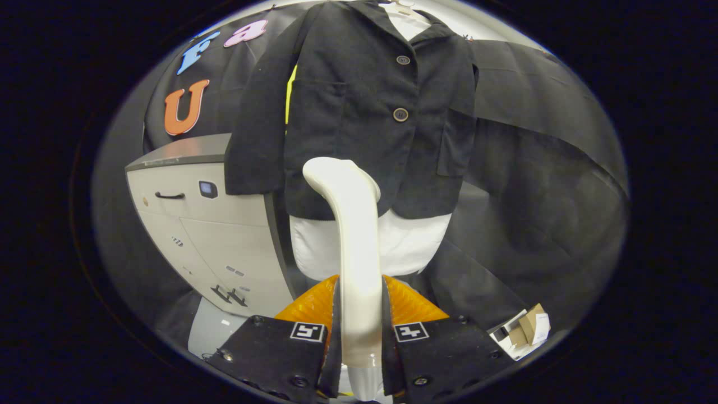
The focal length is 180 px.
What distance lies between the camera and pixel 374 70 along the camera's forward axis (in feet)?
0.66

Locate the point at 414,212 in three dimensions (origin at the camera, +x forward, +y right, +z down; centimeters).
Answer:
(34.3, 9.9, 1.9)

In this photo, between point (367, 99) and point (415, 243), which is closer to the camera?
point (367, 99)

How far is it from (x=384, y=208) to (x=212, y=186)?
33.1 centimetres

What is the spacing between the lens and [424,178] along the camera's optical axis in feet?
1.02

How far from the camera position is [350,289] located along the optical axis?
106 millimetres

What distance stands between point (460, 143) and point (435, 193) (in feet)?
0.41

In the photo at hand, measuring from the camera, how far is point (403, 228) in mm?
377

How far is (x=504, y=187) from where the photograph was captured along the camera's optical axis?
0.66 metres

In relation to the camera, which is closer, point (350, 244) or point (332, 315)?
point (332, 315)

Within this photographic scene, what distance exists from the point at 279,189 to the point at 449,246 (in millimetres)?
1041

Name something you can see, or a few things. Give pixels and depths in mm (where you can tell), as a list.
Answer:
- steamer [350,235]: 129 mm
- pale cabinet [207,224]
- white shirt [404,247]
- small cardboard box [530,328]
- jacket [370,101]: 226 mm

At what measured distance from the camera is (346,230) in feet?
0.43

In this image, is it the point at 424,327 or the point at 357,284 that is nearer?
the point at 424,327

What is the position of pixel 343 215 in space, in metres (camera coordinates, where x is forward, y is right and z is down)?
(0.136, -0.016, 0.010)

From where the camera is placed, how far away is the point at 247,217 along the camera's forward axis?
311 millimetres

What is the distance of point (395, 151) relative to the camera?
269 mm

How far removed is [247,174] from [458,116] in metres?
0.38
